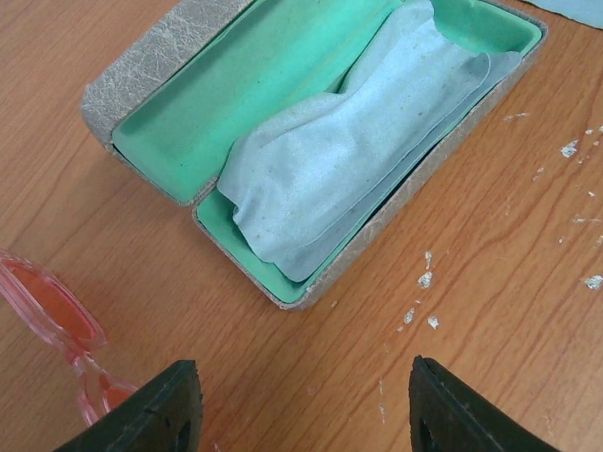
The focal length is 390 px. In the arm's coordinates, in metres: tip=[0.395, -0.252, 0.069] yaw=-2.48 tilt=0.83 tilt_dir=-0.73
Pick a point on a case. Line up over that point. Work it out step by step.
Case: pixel (219, 64)
Where the gripper would land: (332, 389)
Error right in the image ≈ -0.032 m
Error up in the image ≈ 0.111 m
Image right, in the arm's axes = (cos(yaw), sin(yaw)) = (cos(-2.48), sin(-2.48)) = (-0.789, -0.614)
Image up, in the arm's axes = (-sin(yaw), cos(yaw)) = (0.614, -0.789)
Move = error right × image right + error up × image up = -0.032 × (-0.789, -0.614) + 0.111 × (0.614, -0.789) = (0.093, -0.068) m
Target = tip + move = (0.395, -0.252) + (0.093, -0.068) = (0.488, -0.320) m
Length of the move = √(0.093² + (-0.068)²) = 0.115 m
Lined up before moving (within 0.02 m)? 0.115 ≥ 0.02, so no
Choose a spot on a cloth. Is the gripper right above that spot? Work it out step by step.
Cloth: pixel (306, 177)
Where the gripper would land: (332, 389)
Error right in the image ≈ -0.007 m
Error up in the image ≈ 0.087 m
Image right, in the arm's axes = (cos(yaw), sin(yaw)) = (cos(-2.48), sin(-2.48)) = (-0.789, -0.614)
Image up, in the arm's axes = (-sin(yaw), cos(yaw)) = (0.614, -0.789)
Move = error right × image right + error up × image up = -0.007 × (-0.789, -0.614) + 0.087 × (0.614, -0.789) = (0.059, -0.064) m
Target = tip + move = (0.395, -0.252) + (0.059, -0.064) = (0.454, -0.316) m
Length of the move = √(0.059² + (-0.064)²) = 0.087 m
Lined up (within 0.02 m)? 0.087 ≥ 0.02, so no
